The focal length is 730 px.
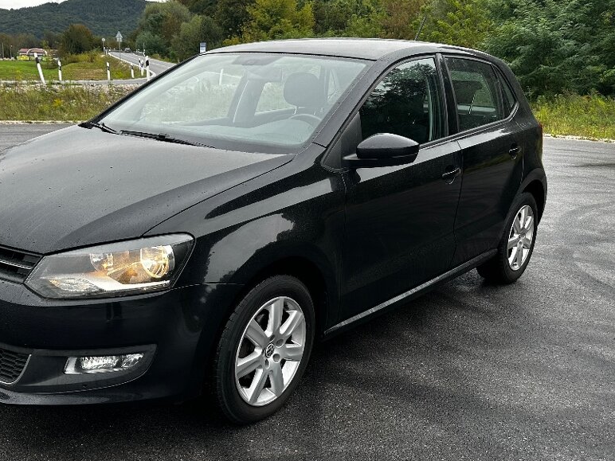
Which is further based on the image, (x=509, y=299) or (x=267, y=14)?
(x=267, y=14)

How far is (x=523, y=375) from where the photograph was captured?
414cm

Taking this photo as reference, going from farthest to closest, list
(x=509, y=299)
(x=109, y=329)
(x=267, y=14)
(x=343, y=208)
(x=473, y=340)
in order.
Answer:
(x=267, y=14) > (x=509, y=299) > (x=473, y=340) > (x=343, y=208) > (x=109, y=329)

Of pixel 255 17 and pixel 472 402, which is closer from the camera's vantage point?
pixel 472 402

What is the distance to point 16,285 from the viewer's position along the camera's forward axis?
9.11 ft

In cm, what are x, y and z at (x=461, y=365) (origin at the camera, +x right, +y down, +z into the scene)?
(86, 76, 422)

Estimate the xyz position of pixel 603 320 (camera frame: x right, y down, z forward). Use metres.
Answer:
(1.98, 0.61, 5.11)

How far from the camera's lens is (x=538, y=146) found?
572cm

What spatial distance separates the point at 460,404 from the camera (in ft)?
12.2

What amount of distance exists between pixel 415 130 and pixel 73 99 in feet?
61.5

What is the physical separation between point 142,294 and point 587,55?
98.0 ft

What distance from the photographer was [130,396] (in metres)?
2.87

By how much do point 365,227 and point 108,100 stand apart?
64.7 ft

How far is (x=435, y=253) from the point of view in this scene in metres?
4.45

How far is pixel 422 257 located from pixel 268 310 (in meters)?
1.34

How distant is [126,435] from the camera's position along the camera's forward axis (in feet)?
10.5

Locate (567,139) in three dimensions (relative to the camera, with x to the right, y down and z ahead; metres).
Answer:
(5.87, -2.05, 17.37)

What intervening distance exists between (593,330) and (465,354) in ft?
3.51

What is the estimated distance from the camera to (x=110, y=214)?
2.93 meters

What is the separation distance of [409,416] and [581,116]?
20.9 meters

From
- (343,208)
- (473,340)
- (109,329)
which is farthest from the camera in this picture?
(473,340)

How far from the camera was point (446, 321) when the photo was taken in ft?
16.2

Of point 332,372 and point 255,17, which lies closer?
point 332,372
